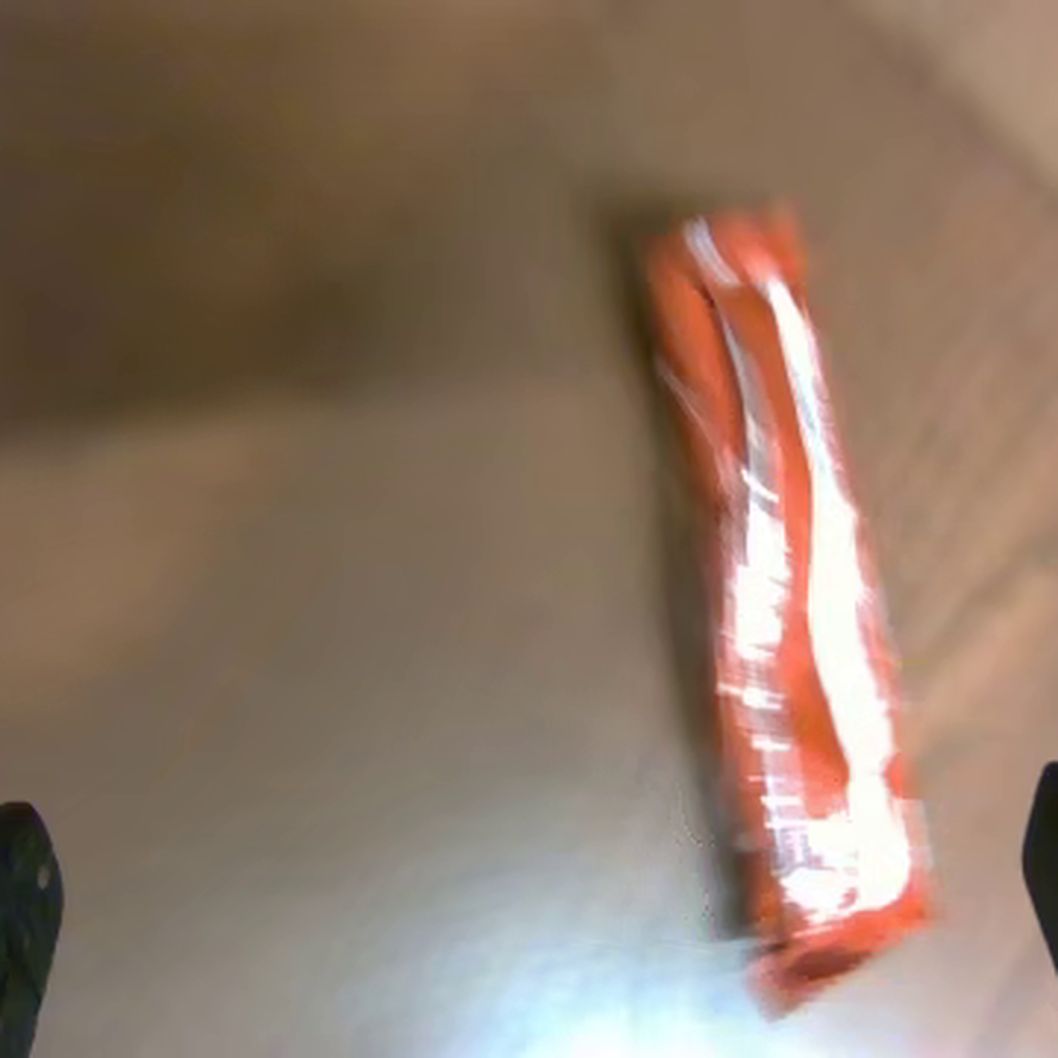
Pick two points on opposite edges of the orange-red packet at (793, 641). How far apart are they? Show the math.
Real span ~ 17.6 cm
Edges: (725, 214), (847, 971)
Span in the image = sqrt((847 - 725)**2 + (971 - 214)**2) = 767 px
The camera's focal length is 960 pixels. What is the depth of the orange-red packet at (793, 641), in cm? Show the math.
Depth = focal length * real span / span in the image = 960 * 17.6 / 767 = 22.0 cm
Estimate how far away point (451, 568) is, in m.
0.211
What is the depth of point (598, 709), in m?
0.217
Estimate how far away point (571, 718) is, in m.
0.215
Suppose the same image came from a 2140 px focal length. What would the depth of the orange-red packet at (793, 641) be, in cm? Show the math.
Depth = focal length * real span / span in the image = 2140 * 17.6 / 767 = 49.1 cm
